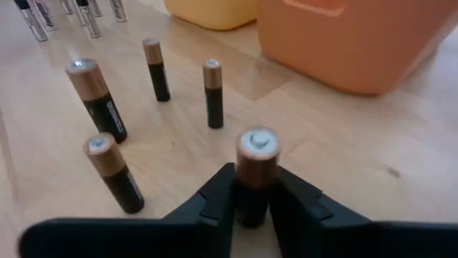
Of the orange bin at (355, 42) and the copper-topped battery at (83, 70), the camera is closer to the copper-topped battery.
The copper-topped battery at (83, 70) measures 1.4 centimeters across.
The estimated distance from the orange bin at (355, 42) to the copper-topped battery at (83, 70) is 14.8 centimeters.
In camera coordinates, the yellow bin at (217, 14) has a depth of 23.9 centimeters.
